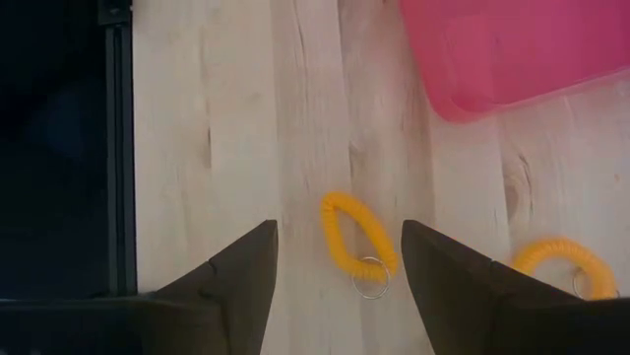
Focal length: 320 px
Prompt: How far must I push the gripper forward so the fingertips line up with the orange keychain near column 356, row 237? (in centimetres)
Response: Around 8.0 centimetres

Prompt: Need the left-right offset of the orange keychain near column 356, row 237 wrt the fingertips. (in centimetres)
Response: 1.8 centimetres right

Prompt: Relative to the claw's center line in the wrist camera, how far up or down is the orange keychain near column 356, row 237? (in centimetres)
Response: 4.9 centimetres down

